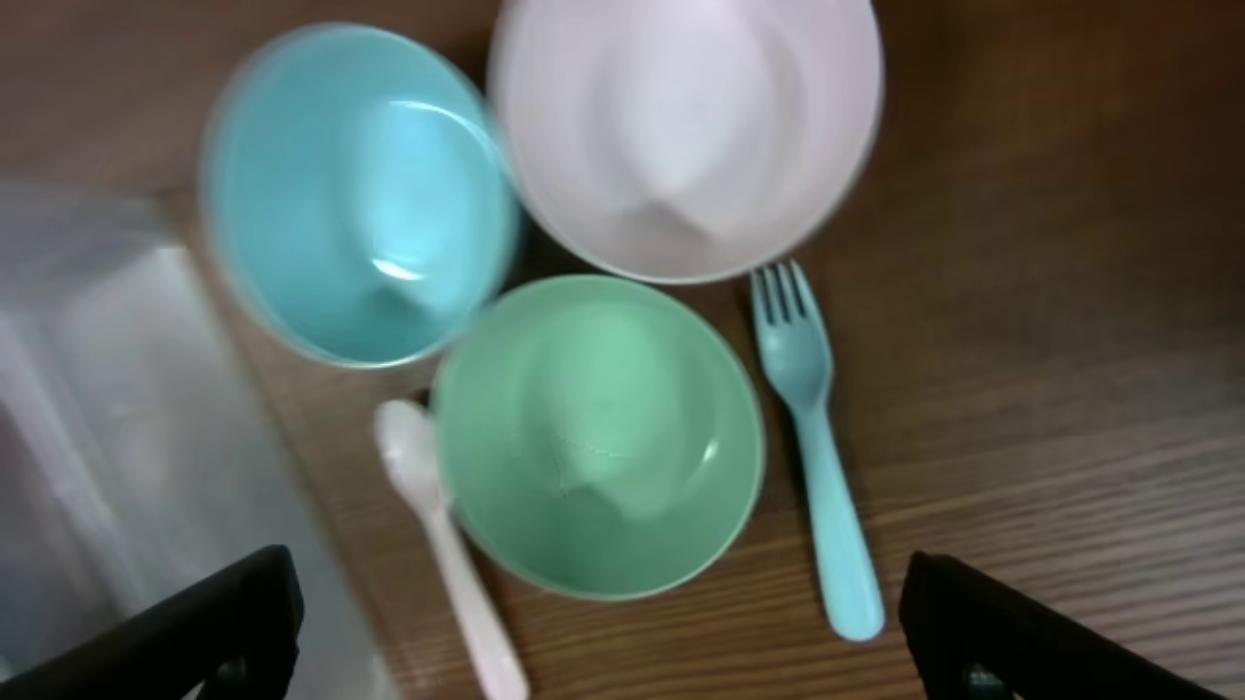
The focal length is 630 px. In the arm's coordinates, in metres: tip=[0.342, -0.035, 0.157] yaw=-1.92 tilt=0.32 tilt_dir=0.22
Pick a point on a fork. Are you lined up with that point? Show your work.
Fork: at (798, 360)
Going straight down, the gripper lands at: (690, 367)
Gap right in the image ≈ 0.042 m
Gap up in the image ≈ 0.006 m
Image right, in the arm's axes = (cos(yaw), sin(yaw)) = (cos(-1.92), sin(-1.92)) = (-0.342, -0.940)
Image up, in the arm's axes = (-sin(yaw), cos(yaw)) = (0.940, -0.342)
Move = gap right · image right + gap up · image up = 0.042 · (-0.342, -0.940) + 0.006 · (0.940, -0.342) = (-0.009, -0.042) m
New position = tip + move = (0.342, -0.035) + (-0.009, -0.042) = (0.333, -0.077) m
Distance to move = √((-0.009)² + (-0.042)²) = 0.043 m
Lined up (within 0.02 m)? 0.043 ≥ 0.02, so no
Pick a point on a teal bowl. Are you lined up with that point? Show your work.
Teal bowl: at (360, 207)
Going straight down, the gripper lands at: (690, 367)
Gap right in the image ≈ -0.146 m
Gap up in the image ≈ 0.065 m
Image right, in the arm's axes = (cos(yaw), sin(yaw)) = (cos(-1.92), sin(-1.92)) = (-0.342, -0.940)
Image up, in the arm's axes = (-sin(yaw), cos(yaw)) = (0.940, -0.342)
Move = gap right · image right + gap up · image up = -0.146 · (-0.342, -0.940) + 0.065 · (0.940, -0.342) = (0.111, 0.115) m
New position = tip + move = (0.342, -0.035) + (0.111, 0.115) = (0.453, 0.080) m
Distance to move = √(0.111² + 0.115²) = 0.160 m
Lined up (within 0.02 m)? 0.160 ≥ 0.02, so no
